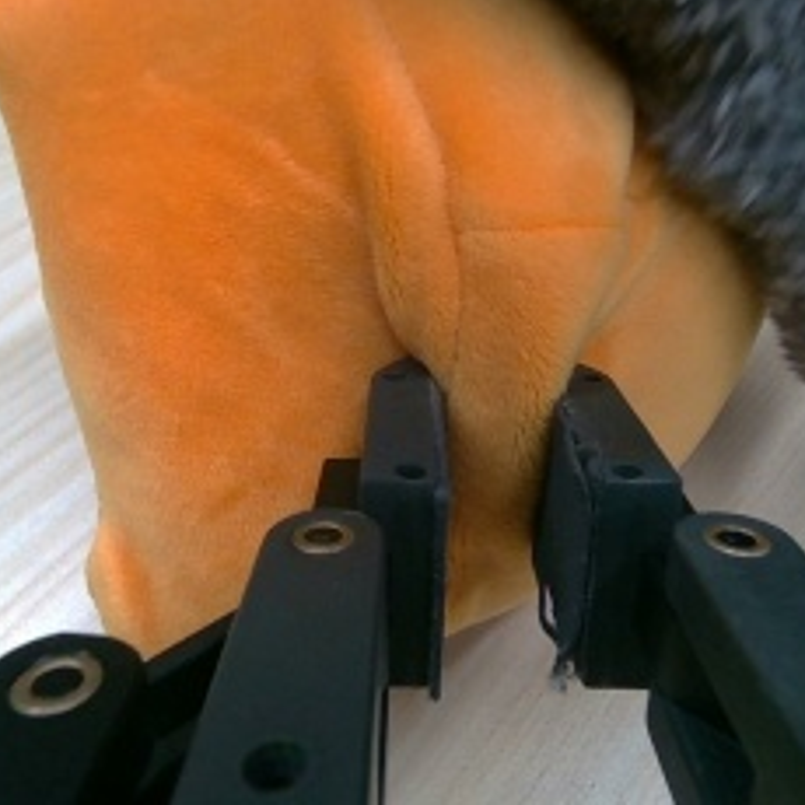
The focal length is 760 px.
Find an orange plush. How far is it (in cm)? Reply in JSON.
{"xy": [344, 183], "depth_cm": 8.7}
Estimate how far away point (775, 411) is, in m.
0.183
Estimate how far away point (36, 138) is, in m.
0.092
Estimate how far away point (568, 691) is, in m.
0.140
